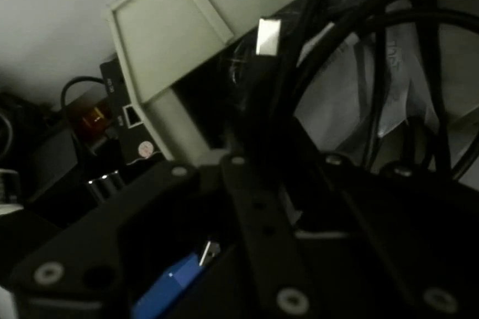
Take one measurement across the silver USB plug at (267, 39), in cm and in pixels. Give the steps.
Physical size ~ 1.4 cm
Edge pixels: (266, 55), (270, 19)
Apparent size = sqrt((270 - 266)**2 + (55 - 19)**2) = 36 px
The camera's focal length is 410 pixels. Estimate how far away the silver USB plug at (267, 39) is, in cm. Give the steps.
Distance = focal length * physical size / apparent size = 410 * 1.4 / 36 = 15.9 cm
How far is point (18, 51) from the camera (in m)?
0.242
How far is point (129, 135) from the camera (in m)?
0.257
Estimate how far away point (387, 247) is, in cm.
8.0
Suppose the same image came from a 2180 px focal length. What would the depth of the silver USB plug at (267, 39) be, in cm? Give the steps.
Distance = focal length * physical size / apparent size = 2180 * 1.4 / 36 = 84.8 cm
